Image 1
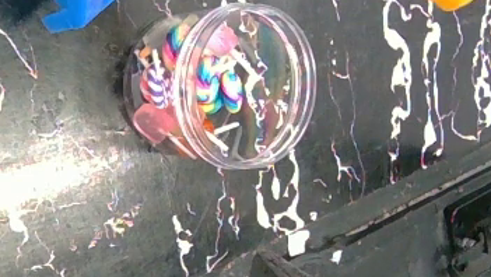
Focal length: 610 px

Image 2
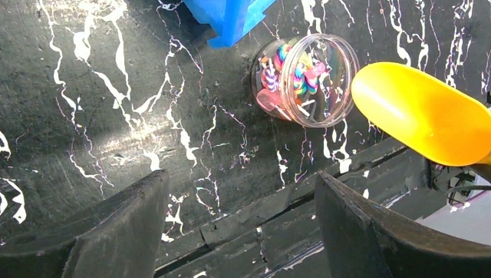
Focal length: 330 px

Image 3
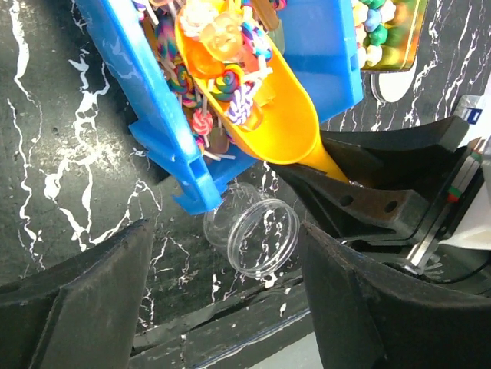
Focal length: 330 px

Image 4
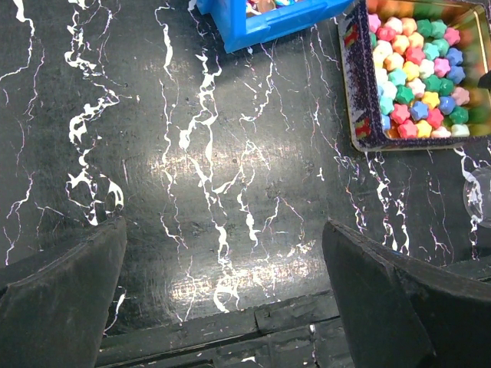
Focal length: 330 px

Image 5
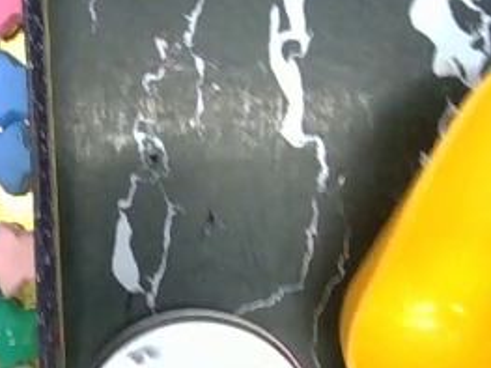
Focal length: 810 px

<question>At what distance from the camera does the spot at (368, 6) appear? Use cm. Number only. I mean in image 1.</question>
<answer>45.4</answer>
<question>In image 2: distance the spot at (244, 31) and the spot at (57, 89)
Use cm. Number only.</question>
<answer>14.5</answer>
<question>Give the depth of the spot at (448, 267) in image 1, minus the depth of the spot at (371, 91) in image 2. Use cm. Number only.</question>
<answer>25.4</answer>
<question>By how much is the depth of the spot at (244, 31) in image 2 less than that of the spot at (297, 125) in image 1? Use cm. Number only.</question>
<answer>9.3</answer>
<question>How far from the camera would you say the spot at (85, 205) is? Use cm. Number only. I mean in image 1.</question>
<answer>31.8</answer>
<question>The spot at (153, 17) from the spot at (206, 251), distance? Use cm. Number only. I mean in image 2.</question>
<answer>22.8</answer>
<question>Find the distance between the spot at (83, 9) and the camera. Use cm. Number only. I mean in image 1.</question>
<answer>24.4</answer>
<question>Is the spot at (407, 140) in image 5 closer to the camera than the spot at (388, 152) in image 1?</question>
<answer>Yes</answer>
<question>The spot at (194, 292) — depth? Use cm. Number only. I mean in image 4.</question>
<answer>33.3</answer>
